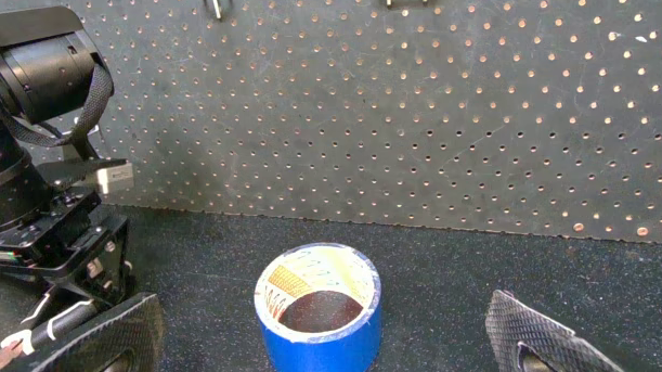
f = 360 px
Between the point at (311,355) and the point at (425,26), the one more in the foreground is the point at (311,355).
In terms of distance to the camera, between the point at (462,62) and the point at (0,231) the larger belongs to the point at (462,62).
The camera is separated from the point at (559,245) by 336 millimeters.
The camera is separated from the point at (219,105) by 364 millimeters.
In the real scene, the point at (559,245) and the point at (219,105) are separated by 360 millimeters, point to point.
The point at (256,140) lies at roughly 373 millimeters from the camera.
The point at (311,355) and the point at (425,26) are 261 millimeters apart.
